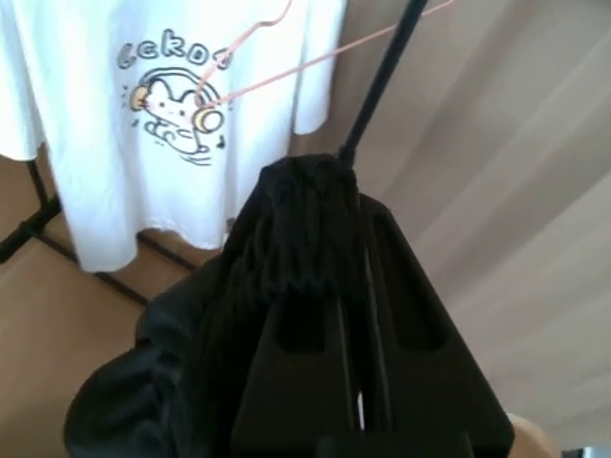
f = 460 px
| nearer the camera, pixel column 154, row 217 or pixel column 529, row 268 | Pixel column 529, row 268 |
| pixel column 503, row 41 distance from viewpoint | 25.9 inches |
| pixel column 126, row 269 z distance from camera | 54.1 inches |
